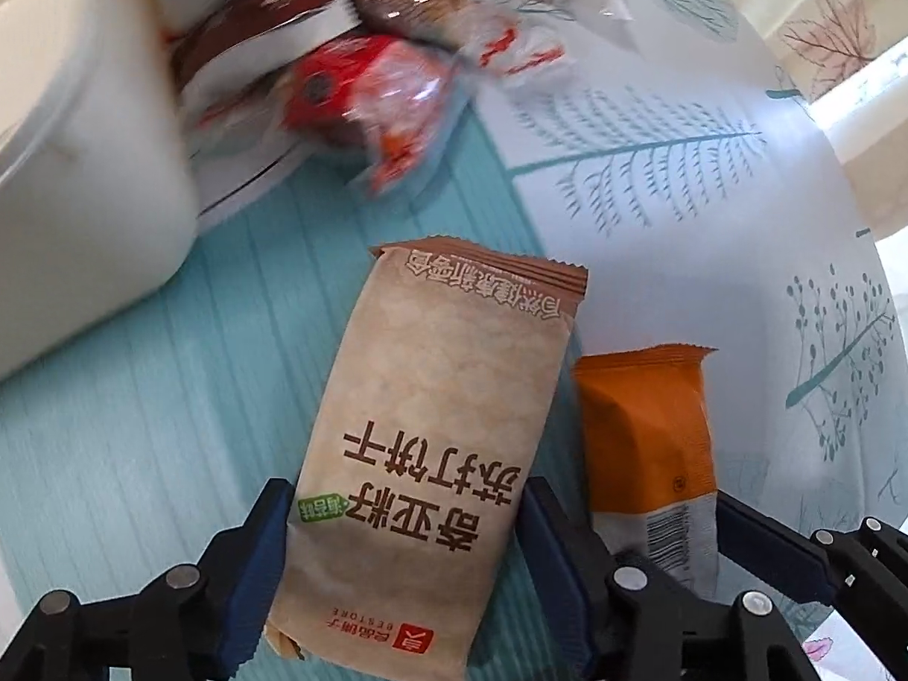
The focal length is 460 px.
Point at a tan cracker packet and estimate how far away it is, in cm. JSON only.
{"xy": [441, 435], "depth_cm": 9.9}
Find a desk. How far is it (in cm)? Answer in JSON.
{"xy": [664, 226], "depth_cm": 13.1}
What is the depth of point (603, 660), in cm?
5.8
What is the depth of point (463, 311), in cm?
10.2
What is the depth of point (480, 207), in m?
0.129
